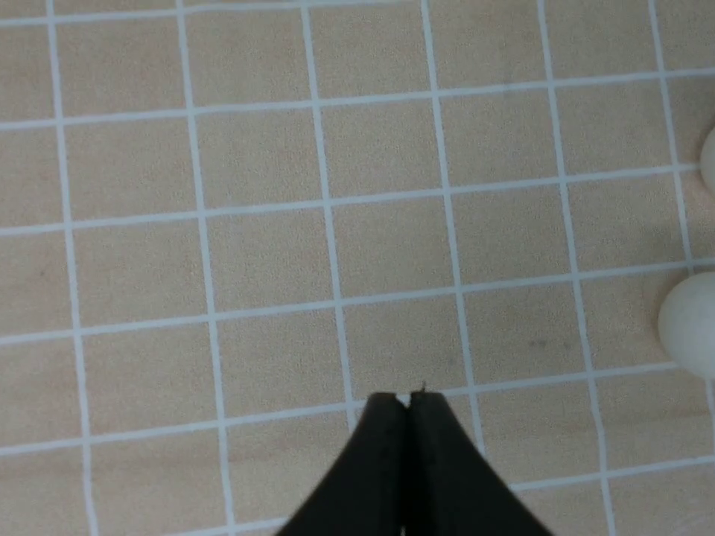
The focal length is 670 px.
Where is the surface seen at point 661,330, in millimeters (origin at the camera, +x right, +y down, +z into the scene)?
(114, 24, 247)

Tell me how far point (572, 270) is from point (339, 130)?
0.11m

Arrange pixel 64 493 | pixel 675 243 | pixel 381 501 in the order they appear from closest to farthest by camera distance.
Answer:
pixel 381 501 → pixel 64 493 → pixel 675 243

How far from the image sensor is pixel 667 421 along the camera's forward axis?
26.0 centimetres

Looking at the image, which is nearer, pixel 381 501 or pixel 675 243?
pixel 381 501

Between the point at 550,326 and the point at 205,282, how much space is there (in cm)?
13.4

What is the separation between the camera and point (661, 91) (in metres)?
0.27

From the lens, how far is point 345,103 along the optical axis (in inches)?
10.44

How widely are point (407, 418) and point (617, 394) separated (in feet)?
0.61

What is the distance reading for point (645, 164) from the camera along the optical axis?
27.0 centimetres

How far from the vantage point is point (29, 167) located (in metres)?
0.26

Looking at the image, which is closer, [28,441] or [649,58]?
[28,441]

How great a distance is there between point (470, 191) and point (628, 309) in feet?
0.26

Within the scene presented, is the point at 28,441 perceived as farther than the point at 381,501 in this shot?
Yes

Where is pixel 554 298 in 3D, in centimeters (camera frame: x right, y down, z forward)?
(7.8, 1.2, 26.2)

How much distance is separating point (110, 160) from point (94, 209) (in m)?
0.02

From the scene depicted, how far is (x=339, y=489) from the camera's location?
0.275ft

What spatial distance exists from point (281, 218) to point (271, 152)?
26mm

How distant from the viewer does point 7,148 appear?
256 millimetres

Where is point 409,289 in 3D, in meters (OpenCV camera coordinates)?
(0.020, 0.009, 0.259)

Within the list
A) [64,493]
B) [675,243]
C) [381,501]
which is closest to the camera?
[381,501]

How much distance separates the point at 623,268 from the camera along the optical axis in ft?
0.87

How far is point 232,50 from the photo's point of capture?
0.27 metres
